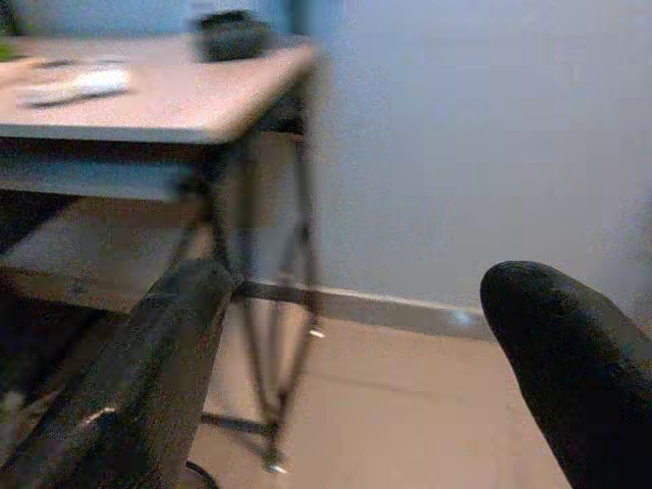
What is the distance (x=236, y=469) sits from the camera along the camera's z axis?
81.0 centimetres

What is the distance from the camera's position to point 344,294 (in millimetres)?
1011

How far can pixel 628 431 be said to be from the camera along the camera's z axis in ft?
0.198

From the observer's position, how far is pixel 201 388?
81mm

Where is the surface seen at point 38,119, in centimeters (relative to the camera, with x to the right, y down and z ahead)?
(-29.9, -12.8, 42.8)

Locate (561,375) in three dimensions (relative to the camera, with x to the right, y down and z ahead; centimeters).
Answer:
(4.2, 2.4, 7.3)

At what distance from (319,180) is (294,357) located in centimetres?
39.6

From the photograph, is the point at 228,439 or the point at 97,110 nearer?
the point at 97,110

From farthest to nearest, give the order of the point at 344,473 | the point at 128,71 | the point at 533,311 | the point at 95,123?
1. the point at 344,473
2. the point at 128,71
3. the point at 95,123
4. the point at 533,311

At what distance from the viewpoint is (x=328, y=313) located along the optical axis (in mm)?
1059

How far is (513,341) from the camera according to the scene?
0.291 ft

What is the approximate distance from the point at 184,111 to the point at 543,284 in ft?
1.302

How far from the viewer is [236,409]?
2.653 feet

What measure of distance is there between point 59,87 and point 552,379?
530 millimetres

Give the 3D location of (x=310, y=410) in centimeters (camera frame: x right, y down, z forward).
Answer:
(-3.1, 36.1, 88.2)

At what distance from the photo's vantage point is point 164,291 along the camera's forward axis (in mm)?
76

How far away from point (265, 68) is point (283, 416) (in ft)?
2.189

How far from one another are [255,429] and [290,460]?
0.093 m

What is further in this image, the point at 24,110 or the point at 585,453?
the point at 24,110

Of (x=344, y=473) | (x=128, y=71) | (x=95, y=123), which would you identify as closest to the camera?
(x=95, y=123)

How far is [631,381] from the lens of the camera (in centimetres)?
6.0

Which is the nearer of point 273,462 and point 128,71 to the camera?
point 128,71

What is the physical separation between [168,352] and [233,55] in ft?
1.860
